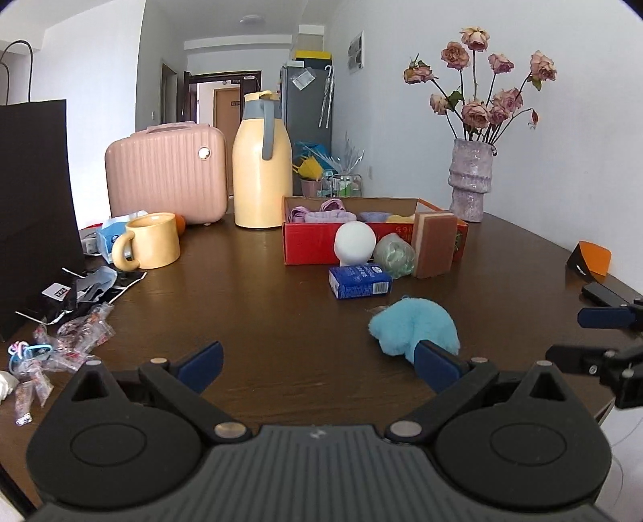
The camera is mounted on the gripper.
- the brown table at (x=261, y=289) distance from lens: 0.40 m
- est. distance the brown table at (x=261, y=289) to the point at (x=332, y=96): 3.04 m
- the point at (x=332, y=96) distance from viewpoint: 2.80 m
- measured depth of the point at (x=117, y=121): 2.04 m
